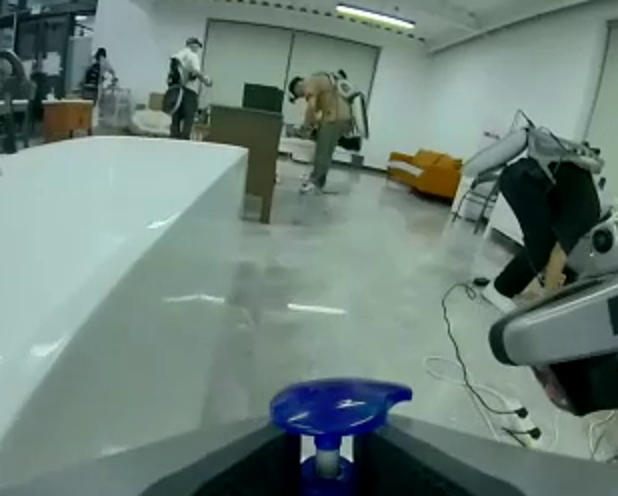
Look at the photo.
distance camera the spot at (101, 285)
0.230 m from the camera.
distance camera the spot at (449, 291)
1.625 m from the camera.
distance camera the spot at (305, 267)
1.631 m from the camera.
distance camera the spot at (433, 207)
3.914 m from the camera.
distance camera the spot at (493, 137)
3.192 m from the camera.
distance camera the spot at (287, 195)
3.108 m from the camera.
